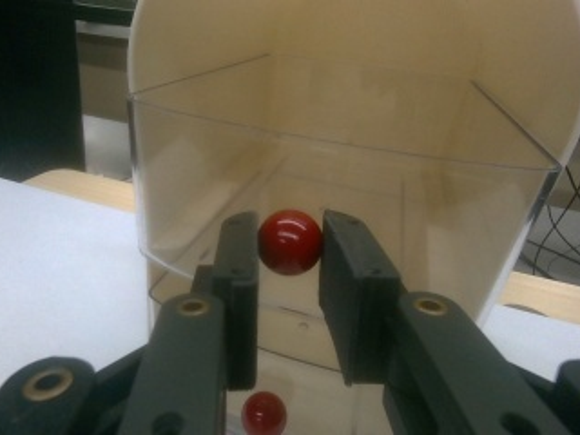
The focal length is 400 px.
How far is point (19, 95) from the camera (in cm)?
102.4
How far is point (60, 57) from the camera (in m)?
1.09
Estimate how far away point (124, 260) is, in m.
0.32
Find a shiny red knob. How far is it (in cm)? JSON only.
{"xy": [289, 241], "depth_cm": 10.3}
